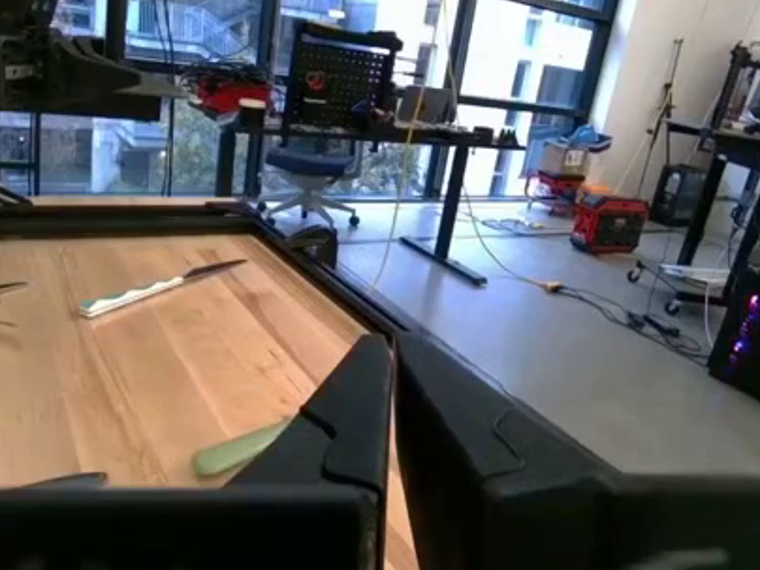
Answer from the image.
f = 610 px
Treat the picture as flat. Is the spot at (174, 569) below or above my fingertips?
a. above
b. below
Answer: b.
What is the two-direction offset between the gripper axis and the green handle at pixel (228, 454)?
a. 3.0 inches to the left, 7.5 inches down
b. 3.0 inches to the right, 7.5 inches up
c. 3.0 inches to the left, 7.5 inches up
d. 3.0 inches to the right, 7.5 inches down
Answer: a.
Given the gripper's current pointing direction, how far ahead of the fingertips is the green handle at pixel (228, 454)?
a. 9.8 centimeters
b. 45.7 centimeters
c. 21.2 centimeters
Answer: c.
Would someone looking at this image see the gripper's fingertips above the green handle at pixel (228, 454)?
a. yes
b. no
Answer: a.
